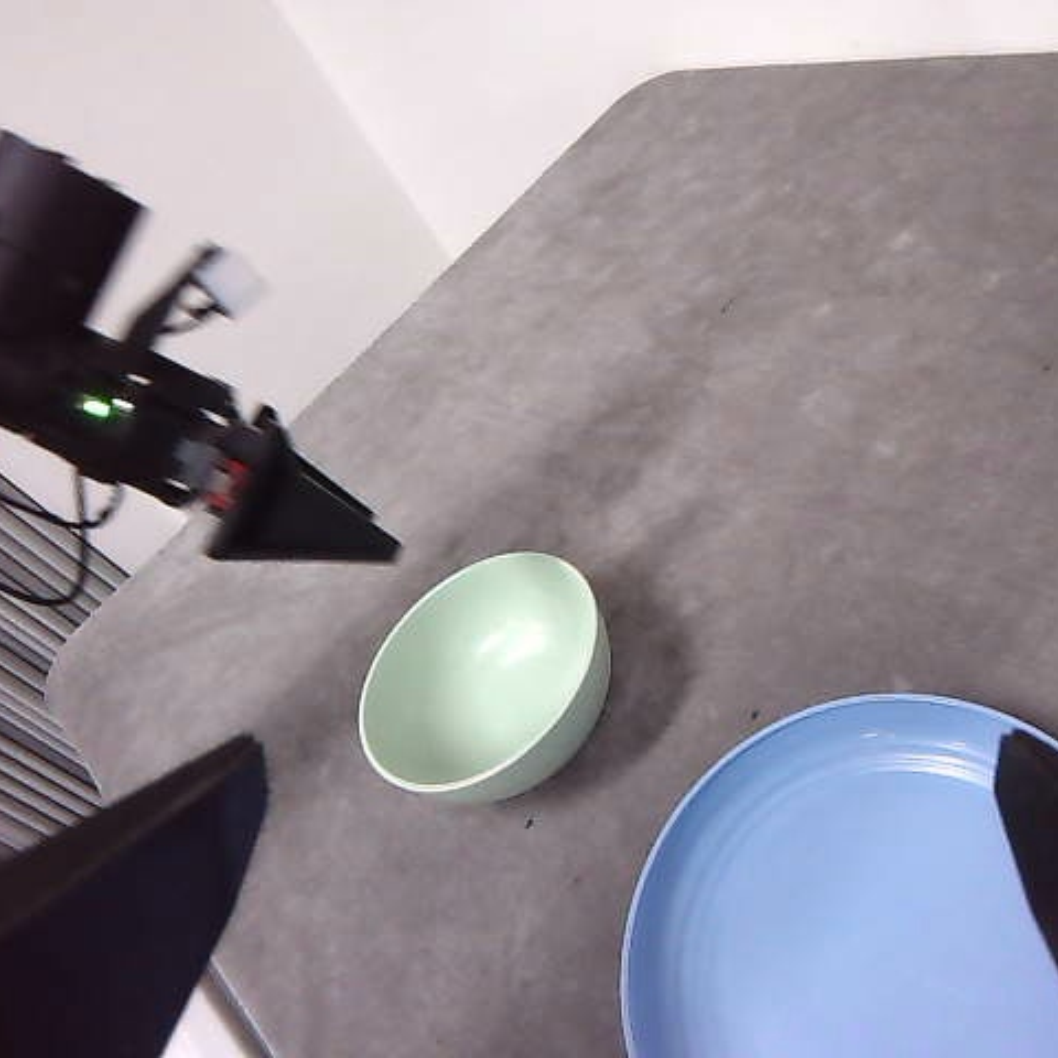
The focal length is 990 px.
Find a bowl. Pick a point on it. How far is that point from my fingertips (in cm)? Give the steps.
Where the fingertips would meet: at (638, 764), depth ≈ 12.3 cm
Bowl: at (486, 671), depth ≈ 55.7 cm
Forward = object depth - fingertip depth = 55.7 - 12.3 = 43.4 cm
Right of the fingertips ≈ -8.2 cm
Down from the fingertips ≈ 5.2 cm
Straight-line distance = √(forward² + right² + down²) = √(43.4² + (-8.2)² + 5.2²) = 44.5 cm
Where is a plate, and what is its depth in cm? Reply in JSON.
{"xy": [856, 880], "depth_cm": 39.1}
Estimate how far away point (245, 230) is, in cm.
141.6
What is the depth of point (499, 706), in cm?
54.2
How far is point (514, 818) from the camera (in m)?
0.490
